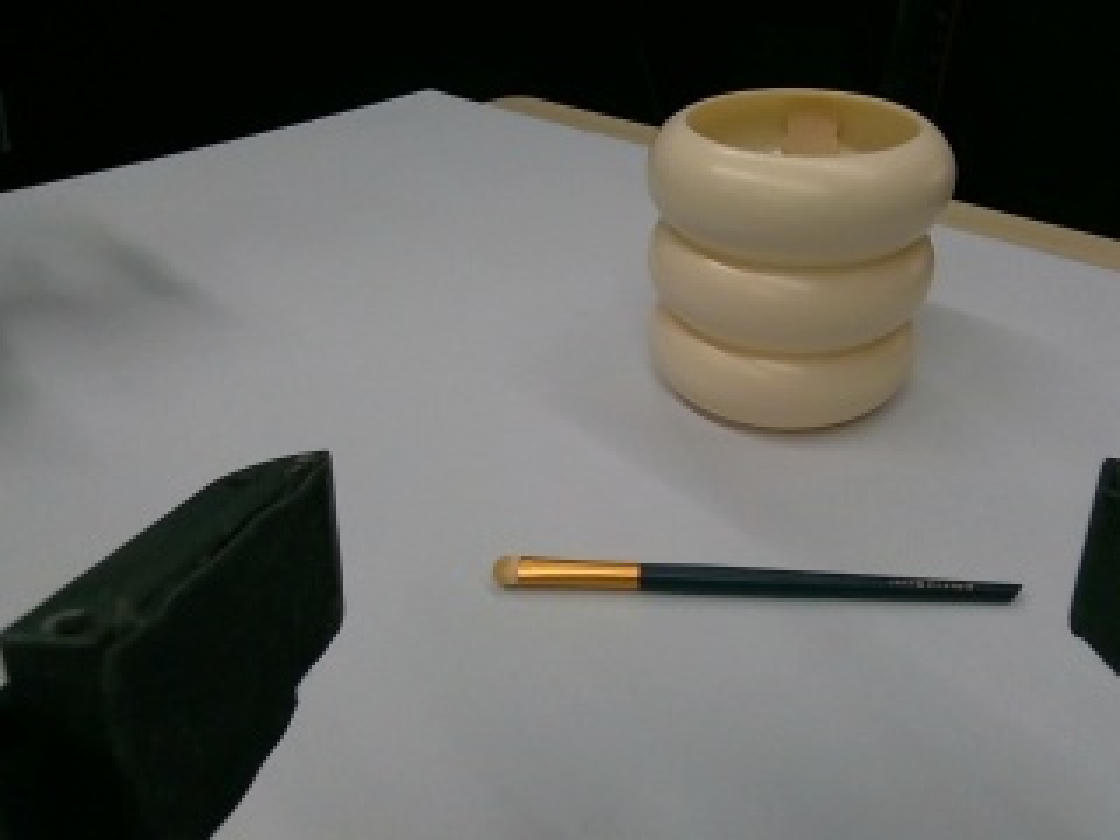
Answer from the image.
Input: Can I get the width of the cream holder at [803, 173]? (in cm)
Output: That'd be about 9.5 centimetres.
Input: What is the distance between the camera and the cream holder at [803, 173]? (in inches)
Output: Somewhere near 8.9 inches.
